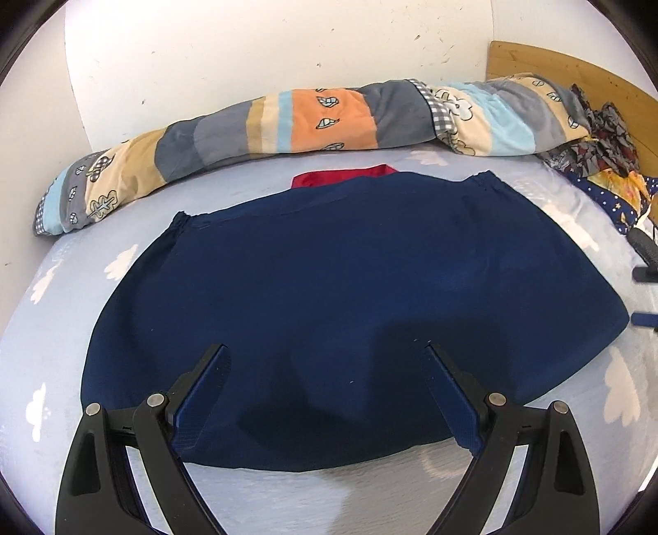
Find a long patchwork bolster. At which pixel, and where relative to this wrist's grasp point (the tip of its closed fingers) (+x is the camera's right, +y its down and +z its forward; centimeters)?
(313, 118), offset (-2.9, -34.9, 30.6)

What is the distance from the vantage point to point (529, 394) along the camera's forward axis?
0.130 m

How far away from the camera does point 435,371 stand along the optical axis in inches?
3.70

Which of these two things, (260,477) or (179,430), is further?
(260,477)

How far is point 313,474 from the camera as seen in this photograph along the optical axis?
0.126 meters

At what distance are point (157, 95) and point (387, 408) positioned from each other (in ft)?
3.896

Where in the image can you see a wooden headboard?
(576, 73)

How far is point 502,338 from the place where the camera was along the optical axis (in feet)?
0.526

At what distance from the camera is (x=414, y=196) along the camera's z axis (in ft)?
0.920

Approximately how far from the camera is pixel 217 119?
42.1 cm

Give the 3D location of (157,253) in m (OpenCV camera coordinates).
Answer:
(-0.207, -0.027, 0.257)

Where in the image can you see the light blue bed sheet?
(81, 296)

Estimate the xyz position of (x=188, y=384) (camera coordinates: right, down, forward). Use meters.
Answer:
(-0.050, 0.039, 0.076)

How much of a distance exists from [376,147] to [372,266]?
0.366 metres

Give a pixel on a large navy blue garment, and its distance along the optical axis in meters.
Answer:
(354,288), 0.201 meters

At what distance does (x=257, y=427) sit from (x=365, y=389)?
77 mm

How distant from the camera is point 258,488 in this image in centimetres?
11.8

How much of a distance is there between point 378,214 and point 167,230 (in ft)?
0.879

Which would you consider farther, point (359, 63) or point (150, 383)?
point (359, 63)

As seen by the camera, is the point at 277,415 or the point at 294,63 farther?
the point at 294,63

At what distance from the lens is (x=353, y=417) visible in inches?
5.60
